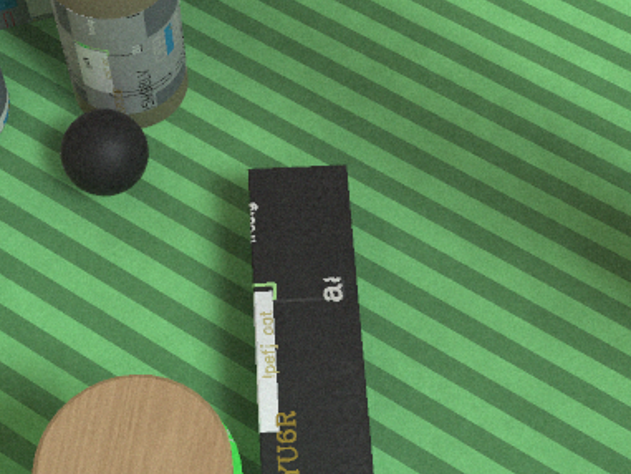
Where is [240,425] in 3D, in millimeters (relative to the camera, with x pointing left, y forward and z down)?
(34, 590, 85)

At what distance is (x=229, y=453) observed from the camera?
0.461m

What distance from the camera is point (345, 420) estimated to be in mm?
550

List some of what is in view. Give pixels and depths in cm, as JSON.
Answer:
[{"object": "box", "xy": [310, 363], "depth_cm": 56.2}, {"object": "ball", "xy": [105, 153], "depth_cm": 61.1}]

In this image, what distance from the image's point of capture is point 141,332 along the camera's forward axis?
2.003 ft

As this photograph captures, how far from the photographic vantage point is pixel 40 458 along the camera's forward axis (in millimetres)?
457

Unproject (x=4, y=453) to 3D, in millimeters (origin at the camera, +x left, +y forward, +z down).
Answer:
(139, 582, 96)

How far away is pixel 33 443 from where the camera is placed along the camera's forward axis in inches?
22.99

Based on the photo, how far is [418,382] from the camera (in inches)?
23.67

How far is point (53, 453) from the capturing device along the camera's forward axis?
458 millimetres

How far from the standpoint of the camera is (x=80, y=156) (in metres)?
0.613
